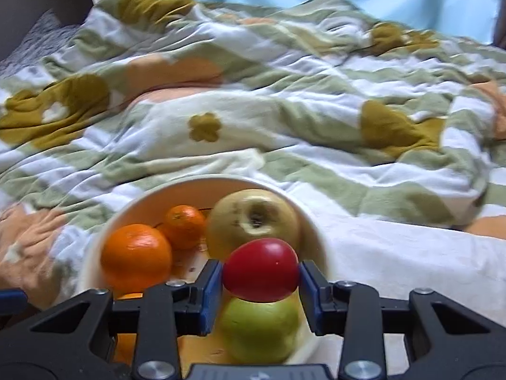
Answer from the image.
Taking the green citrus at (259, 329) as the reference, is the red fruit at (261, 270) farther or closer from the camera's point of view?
closer

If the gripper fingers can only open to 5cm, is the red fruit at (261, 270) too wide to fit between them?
nope

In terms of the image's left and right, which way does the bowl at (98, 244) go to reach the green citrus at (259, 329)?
right

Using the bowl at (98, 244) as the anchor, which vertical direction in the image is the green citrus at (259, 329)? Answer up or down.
down

